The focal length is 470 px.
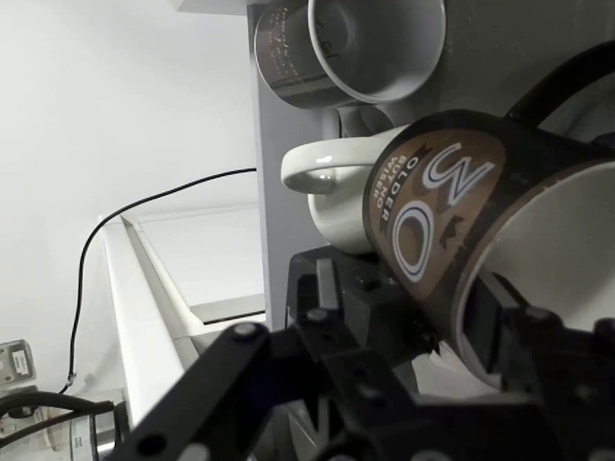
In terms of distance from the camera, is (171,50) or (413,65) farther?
(171,50)

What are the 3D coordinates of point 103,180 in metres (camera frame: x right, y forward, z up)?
(-0.407, 0.941, 0.099)

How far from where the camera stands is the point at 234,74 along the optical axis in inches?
39.43

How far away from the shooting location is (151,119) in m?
0.954

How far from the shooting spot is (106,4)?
0.891 metres

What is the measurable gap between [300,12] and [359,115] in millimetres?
102

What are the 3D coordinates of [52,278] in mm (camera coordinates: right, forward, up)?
(-506, 935, -96)

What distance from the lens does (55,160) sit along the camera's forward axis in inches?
35.61

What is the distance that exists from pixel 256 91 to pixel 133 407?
25.8 centimetres

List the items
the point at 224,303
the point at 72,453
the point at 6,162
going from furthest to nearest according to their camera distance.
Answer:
the point at 6,162 > the point at 72,453 > the point at 224,303

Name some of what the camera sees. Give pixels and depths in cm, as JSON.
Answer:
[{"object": "dark mug", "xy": [490, 198], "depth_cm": 14.1}, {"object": "white mug", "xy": [346, 206], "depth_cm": 28.0}]

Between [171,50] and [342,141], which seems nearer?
[342,141]

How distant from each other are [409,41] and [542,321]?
0.218m

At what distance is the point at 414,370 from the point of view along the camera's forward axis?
297mm

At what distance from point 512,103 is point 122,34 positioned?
87.0cm

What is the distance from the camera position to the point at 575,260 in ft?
0.624

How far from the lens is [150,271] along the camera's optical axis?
22.73 inches

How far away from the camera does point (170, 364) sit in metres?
0.324
